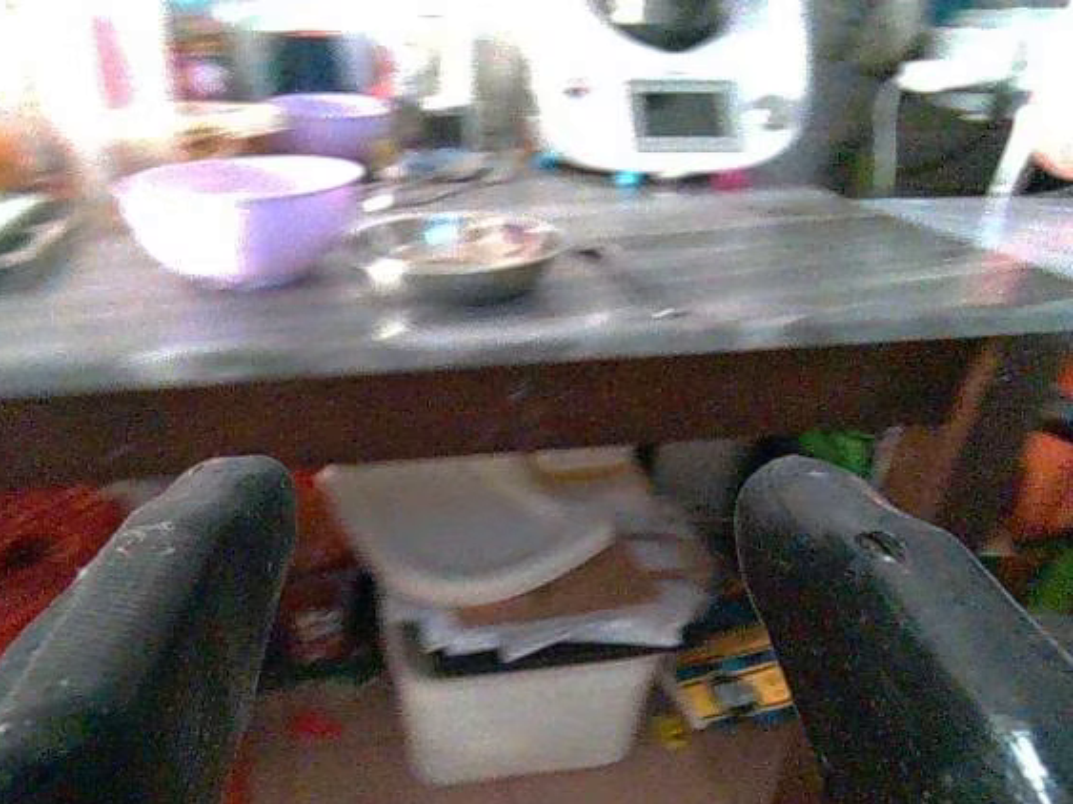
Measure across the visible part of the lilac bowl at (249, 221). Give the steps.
Physical span ~ 13.2 cm
Edge pixels: (126, 221), (351, 221)
Span in the image = 351 - 126 = 225 px
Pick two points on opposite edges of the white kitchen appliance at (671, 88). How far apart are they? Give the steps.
Physical span ~ 28.7 cm
Edge pixels: (532, 88), (807, 88)
Span in the image = 807 - 532 = 275 px
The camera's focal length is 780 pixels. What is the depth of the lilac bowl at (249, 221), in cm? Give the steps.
Distance = focal length * physical span / span in the image = 780 * 13.2 / 225 = 45.8 cm
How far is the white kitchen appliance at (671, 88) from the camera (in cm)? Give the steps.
Distance = focal length * physical span / span in the image = 780 * 28.7 / 275 = 81.4 cm
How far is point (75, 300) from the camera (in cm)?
46.4
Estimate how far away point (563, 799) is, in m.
0.966
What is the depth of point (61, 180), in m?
0.673
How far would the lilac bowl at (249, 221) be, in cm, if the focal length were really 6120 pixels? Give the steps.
Distance = focal length * physical span / span in the image = 6120 * 13.2 / 225 = 359.0 cm
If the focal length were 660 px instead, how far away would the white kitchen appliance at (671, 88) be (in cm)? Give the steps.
Distance = focal length * physical span / span in the image = 660 * 28.7 / 275 = 68.9 cm
